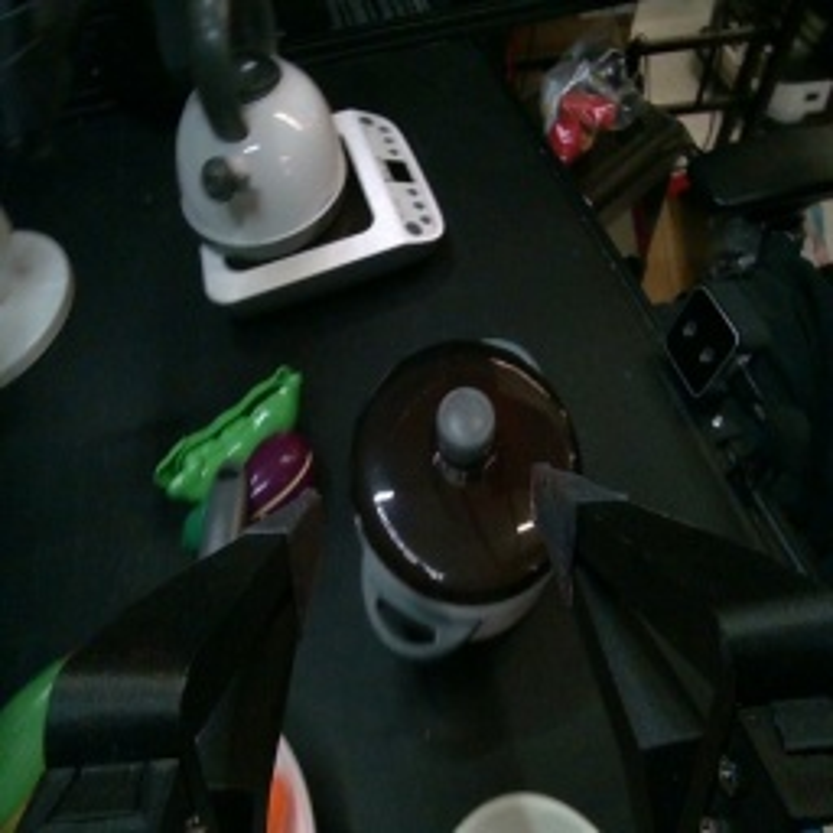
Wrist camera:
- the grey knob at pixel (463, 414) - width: 26 mm
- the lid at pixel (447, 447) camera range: 235 mm
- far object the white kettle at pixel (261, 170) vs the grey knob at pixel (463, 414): the white kettle
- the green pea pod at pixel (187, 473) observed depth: 301 mm
